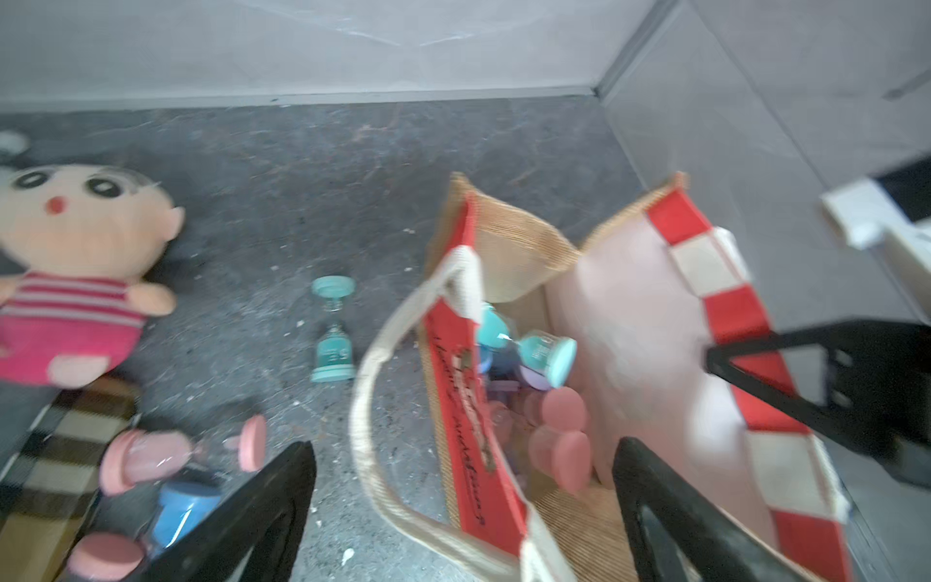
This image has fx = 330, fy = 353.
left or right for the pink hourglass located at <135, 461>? left
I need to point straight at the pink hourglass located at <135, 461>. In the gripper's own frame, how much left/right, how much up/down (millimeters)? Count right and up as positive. -264, -151
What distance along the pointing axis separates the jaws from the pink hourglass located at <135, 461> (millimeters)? 108
